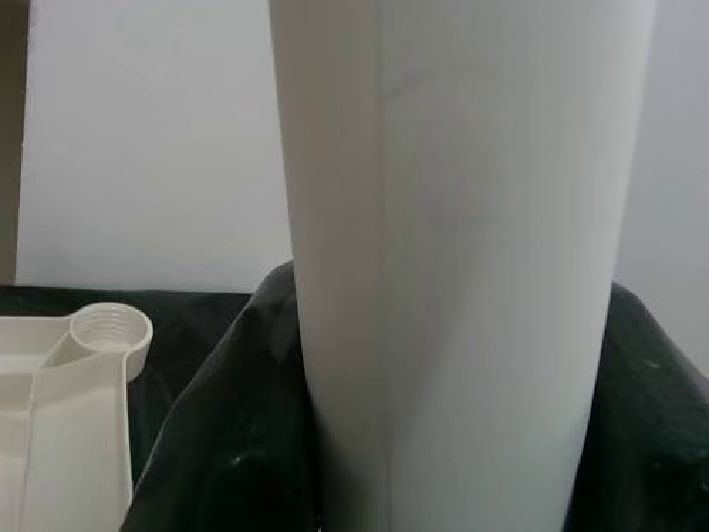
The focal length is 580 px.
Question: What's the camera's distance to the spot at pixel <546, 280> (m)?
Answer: 0.05 m.

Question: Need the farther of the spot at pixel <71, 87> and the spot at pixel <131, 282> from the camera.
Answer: The spot at pixel <131, 282>.

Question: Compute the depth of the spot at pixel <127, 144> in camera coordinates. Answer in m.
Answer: 0.42 m.

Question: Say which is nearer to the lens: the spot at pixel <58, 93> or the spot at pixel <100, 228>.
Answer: The spot at pixel <58, 93>.

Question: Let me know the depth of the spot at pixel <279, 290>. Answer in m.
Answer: 0.07 m.

